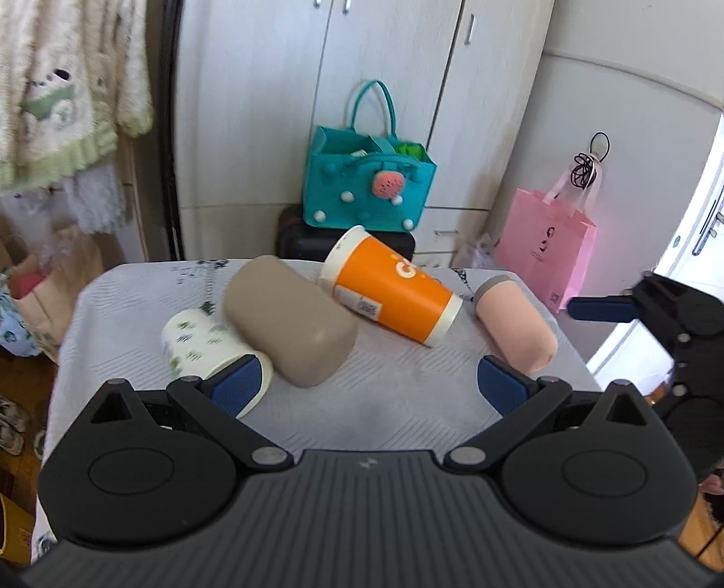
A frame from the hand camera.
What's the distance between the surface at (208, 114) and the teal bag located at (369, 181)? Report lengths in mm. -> around 420 mm
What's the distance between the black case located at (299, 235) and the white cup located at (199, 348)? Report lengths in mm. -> around 574 mm
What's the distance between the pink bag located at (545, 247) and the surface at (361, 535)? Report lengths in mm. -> around 948 mm
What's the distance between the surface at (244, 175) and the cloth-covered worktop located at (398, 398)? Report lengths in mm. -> around 719 mm
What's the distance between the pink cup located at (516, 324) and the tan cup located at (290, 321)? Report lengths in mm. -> around 227 mm
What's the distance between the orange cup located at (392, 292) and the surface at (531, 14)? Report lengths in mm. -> around 1030 mm
